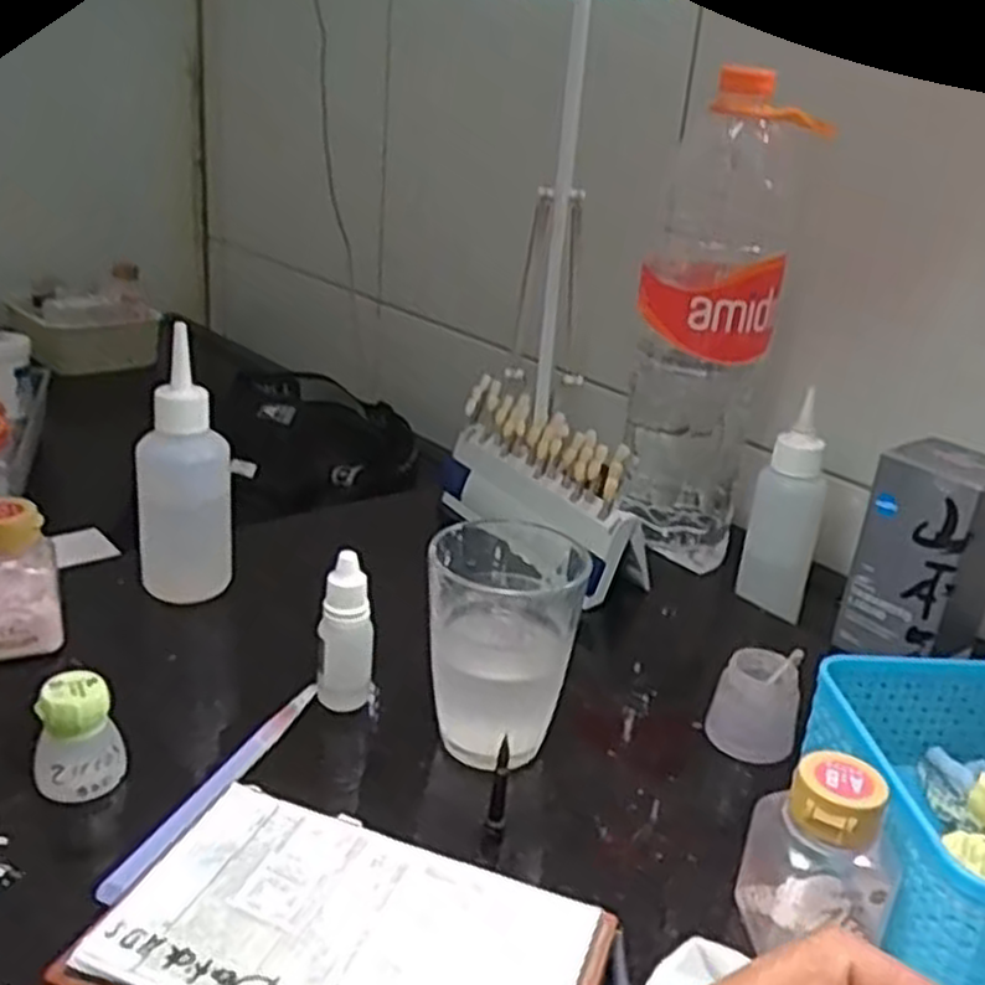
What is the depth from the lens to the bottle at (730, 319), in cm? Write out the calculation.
Edges: (769, 68), (648, 545)
Real span across the line of sight ≈ 31.6 cm
Apparent span = sqrt((769 - 648)^2 + (545 - 68)^2) = 492 px
Focal length ≈ 950 px
Depth = focal length * real span / apparent span = 950 * 31.6 / 492 = 61.0 cm
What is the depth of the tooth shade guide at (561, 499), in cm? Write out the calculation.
Edges: (454, 444), (650, 582)
Real span across the line of sight ≈ 15.3 cm
Apparent span = sqrt((650 - 454)^2 + (582 - 444)^2) = 240 px
Depth = focal length * real span / apparent span = 950 * 15.3 / 240 = 60.6 cm
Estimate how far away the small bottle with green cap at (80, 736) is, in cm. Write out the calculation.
Edges: (79, 668), (78, 804)
Real span across the line of sight ≈ 5.4 cm
Apparent span = sqrt((79 - 78)^2 + (804 - 668)^2) = 136 px
Depth = focal length * real span / apparent span = 950 * 5.4 / 136 = 37.7 cm
